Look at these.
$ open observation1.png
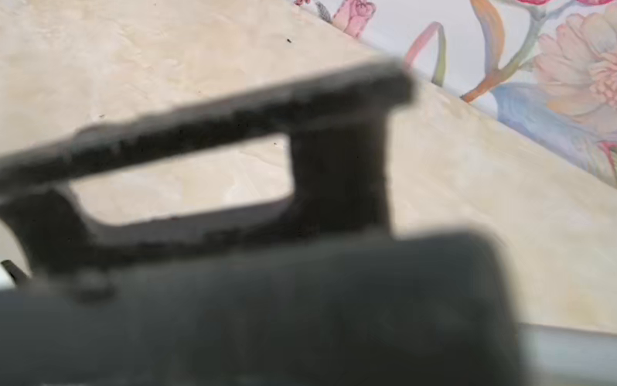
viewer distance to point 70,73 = 435 millimetres
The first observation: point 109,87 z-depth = 435 millimetres
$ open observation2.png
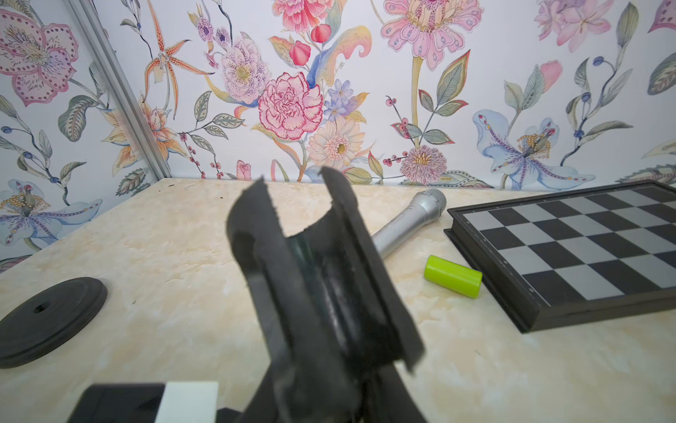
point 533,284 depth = 243 millimetres
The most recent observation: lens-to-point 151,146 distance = 662 millimetres
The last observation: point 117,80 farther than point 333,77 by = 112 millimetres
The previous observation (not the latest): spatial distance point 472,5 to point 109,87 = 368 millimetres
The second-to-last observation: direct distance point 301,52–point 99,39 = 217 millimetres
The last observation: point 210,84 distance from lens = 540 millimetres
